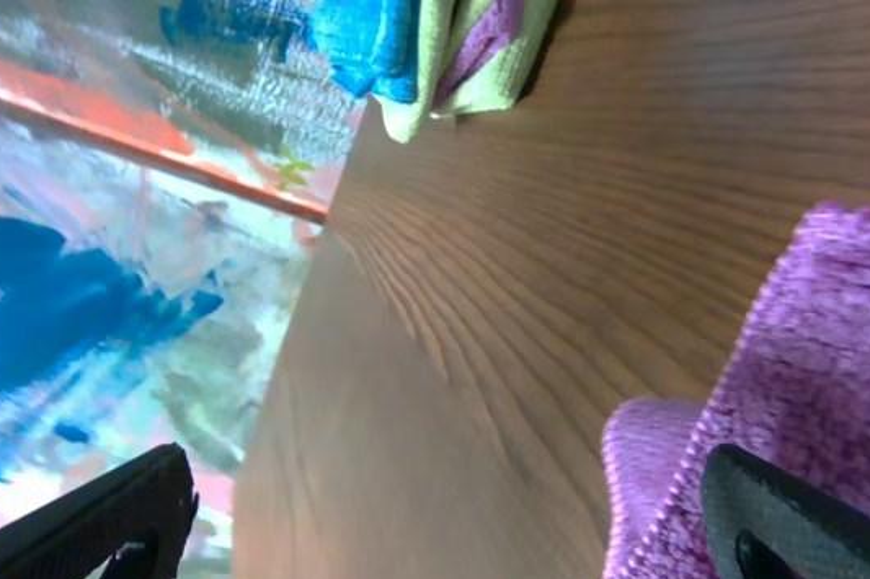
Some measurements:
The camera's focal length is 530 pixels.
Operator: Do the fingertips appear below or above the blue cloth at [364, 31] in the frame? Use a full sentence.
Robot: The fingertips appear below the blue cloth at [364, 31] in the frame.
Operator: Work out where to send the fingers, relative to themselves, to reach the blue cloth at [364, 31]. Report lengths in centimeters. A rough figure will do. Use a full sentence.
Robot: Expressed in the hand's own frame, the displacement to the blue cloth at [364, 31] is 5 centimetres left, 8 centimetres up and 32 centimetres forward.
